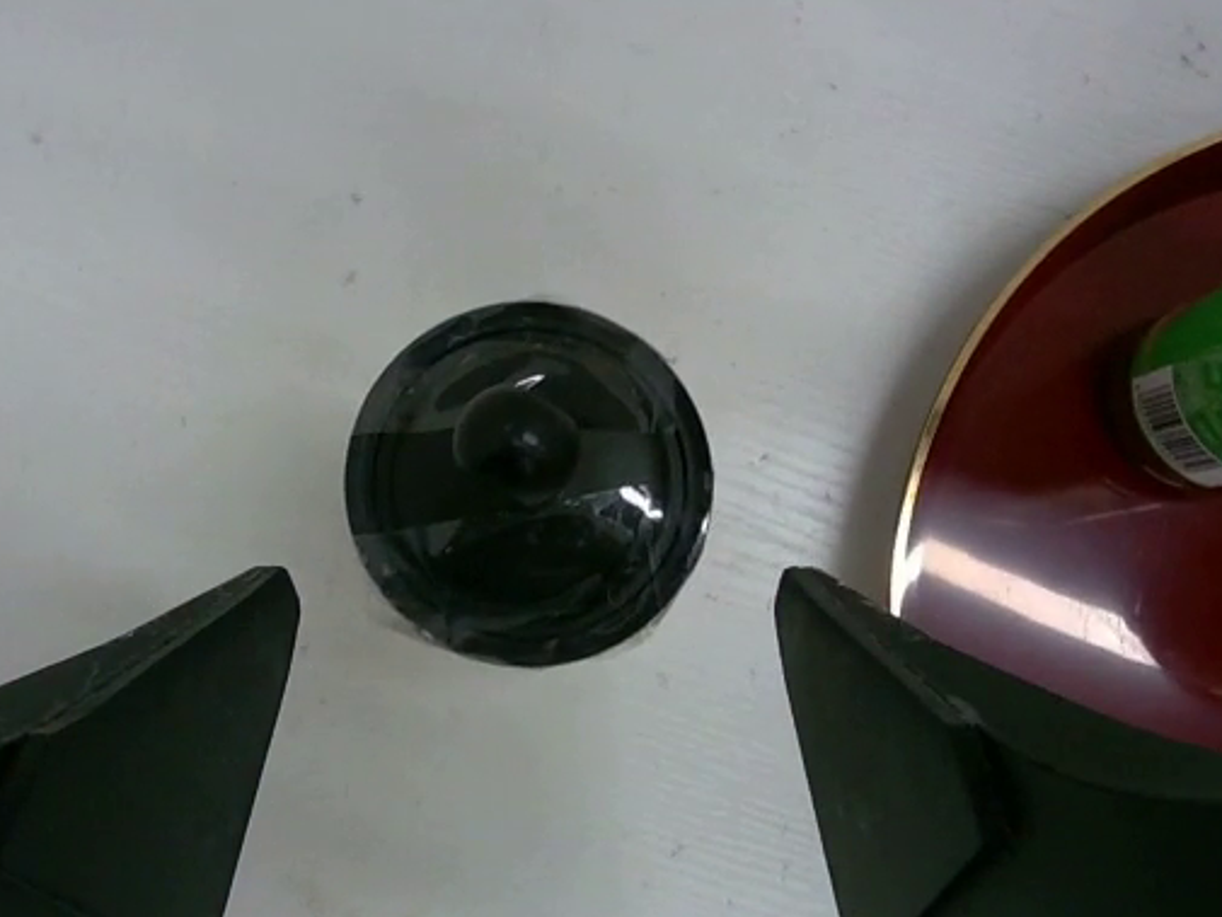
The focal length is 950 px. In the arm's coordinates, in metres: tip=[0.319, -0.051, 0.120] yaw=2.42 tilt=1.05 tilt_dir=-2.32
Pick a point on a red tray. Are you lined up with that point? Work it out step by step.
Red tray: at (1179, 615)
Spot straight below the gripper: (532, 590)
Offset right in the picture ≈ 0.180 m
Offset up in the picture ≈ -0.003 m
Picture right, in the arm's axes = (cos(yaw), sin(yaw)) = (cos(2.42), sin(2.42)) = (-0.751, 0.661)
Picture up, in the arm's axes = (-sin(yaw), cos(yaw)) = (-0.661, -0.751)
Move = offset right · picture right + offset up · picture up = 0.180 · (-0.751, 0.661) + (-0.003) · (-0.661, -0.751) = (-0.133, 0.121) m
Goal = tip + move = (0.319, -0.051) + (-0.133, 0.121) = (0.186, 0.070) m
Distance to move = √((-0.133)² + 0.121²) = 0.180 m
Lined up (within 0.02 m)? 0.180 ≥ 0.02, so no
